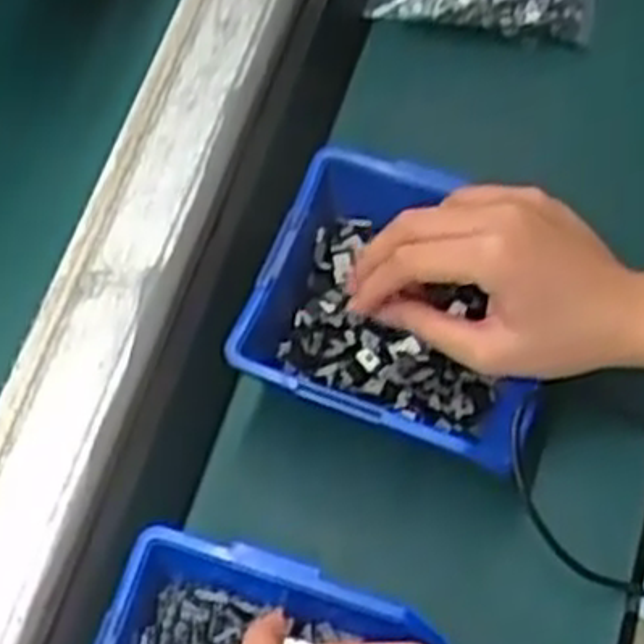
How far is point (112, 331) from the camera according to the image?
465 millimetres

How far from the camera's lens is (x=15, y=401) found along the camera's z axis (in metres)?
0.457

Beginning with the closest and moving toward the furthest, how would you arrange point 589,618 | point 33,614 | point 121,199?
1. point 33,614
2. point 121,199
3. point 589,618

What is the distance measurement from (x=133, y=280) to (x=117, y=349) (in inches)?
1.14

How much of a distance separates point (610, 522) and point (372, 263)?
0.181 metres

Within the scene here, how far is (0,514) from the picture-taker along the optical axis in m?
0.436

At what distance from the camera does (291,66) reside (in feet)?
1.823

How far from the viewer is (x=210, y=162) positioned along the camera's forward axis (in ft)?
1.639

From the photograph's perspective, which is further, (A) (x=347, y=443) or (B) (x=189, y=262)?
(A) (x=347, y=443)

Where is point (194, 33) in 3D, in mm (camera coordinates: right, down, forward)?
(-57, -129, 527)

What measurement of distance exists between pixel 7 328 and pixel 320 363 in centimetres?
19.6

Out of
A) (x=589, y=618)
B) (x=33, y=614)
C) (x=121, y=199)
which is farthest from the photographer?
(x=589, y=618)

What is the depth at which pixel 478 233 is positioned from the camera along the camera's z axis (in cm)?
49.7

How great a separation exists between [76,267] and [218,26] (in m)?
0.131

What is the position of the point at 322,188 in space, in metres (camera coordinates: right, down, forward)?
(0.000, -0.064, 0.564)

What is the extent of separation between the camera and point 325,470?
56.5 centimetres

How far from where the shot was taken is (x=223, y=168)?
1.673 ft

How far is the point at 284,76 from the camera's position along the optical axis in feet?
1.807

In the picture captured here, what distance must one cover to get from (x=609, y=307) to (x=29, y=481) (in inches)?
9.83

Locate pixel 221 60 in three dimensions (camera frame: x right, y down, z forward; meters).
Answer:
(-0.044, -0.114, 0.516)

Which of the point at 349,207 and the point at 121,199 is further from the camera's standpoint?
the point at 349,207

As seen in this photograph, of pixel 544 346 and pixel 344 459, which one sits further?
pixel 344 459

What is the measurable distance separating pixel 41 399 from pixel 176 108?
0.140 metres
